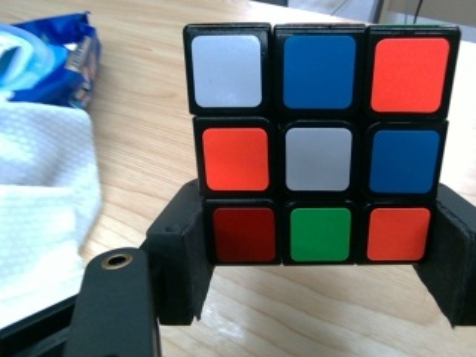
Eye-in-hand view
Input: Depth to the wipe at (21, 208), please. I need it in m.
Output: About 0.152 m
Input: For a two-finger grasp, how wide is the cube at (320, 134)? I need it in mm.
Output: About 15 mm
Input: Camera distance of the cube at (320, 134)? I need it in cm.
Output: About 7.4 cm
